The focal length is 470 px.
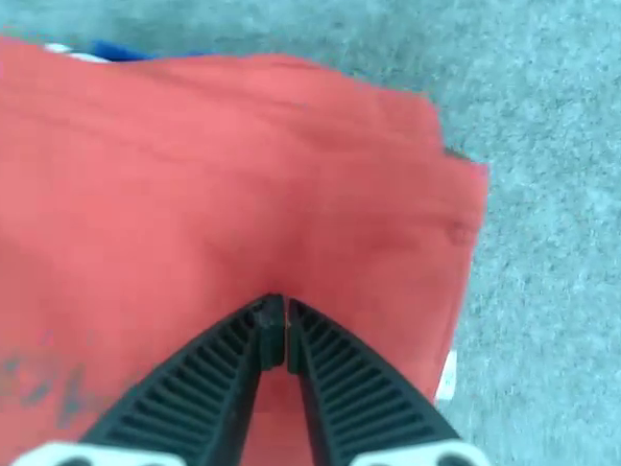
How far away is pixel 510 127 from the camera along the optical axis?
23.0 centimetres

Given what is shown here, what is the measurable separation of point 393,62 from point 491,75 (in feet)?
0.17

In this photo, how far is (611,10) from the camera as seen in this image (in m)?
0.24

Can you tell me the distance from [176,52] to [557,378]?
9.63 inches

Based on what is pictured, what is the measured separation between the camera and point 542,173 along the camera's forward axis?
236 mm

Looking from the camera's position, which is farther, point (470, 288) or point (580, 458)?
point (580, 458)

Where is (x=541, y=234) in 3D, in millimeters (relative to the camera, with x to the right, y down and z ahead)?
(117, 1, 239)

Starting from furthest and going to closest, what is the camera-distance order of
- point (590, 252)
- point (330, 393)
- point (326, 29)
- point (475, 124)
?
point (590, 252), point (475, 124), point (326, 29), point (330, 393)

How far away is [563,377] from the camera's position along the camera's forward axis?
0.823 ft

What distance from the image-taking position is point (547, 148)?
236 mm

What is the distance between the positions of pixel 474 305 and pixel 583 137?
4.10 inches

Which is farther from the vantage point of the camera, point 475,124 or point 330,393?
point 475,124

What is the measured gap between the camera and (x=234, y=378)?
100mm

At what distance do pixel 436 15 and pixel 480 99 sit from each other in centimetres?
4.4

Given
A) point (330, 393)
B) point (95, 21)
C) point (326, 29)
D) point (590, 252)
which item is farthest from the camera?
point (590, 252)

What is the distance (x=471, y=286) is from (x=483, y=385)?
51mm

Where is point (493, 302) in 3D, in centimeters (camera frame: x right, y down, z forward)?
(9.2, 3.5, 23.6)

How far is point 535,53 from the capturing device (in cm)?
23.1

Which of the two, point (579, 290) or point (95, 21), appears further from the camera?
point (579, 290)

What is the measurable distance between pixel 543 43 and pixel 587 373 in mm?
174

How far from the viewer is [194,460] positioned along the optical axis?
0.254ft

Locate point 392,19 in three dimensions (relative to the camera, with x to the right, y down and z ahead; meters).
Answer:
(0.037, -0.096, 0.210)

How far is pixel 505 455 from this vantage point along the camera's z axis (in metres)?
0.25
